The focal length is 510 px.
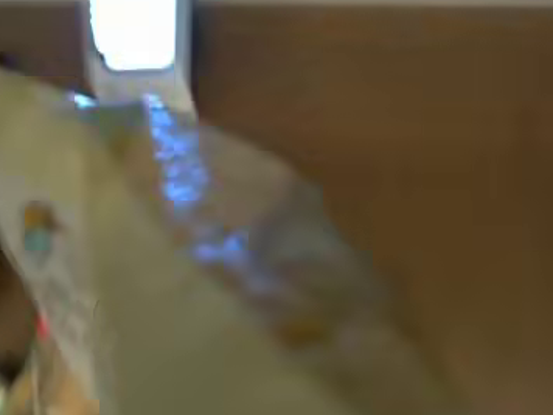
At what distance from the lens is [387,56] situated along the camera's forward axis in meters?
0.486

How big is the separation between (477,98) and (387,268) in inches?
6.71

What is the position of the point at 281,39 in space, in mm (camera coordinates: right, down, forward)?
(4, -163, 502)

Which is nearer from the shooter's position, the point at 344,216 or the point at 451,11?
the point at 344,216

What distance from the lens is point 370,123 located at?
468mm

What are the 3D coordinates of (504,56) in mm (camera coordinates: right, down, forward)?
(198, -132, 474)

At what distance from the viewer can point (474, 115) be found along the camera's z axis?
1.513ft

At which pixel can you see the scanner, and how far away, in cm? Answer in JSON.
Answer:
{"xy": [134, 14], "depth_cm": 43.4}

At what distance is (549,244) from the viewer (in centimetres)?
42.5

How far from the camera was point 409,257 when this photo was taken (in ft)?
1.419

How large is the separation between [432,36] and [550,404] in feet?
1.063

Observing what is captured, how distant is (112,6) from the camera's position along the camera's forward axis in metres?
0.436

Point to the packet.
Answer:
[239, 339]

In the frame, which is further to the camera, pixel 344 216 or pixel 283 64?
pixel 283 64

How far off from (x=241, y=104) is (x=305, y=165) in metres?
0.088

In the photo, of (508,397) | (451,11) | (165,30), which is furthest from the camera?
(451,11)

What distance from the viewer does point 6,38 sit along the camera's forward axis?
54.1 cm

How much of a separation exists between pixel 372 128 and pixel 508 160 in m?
0.115

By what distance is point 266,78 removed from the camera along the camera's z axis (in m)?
0.492
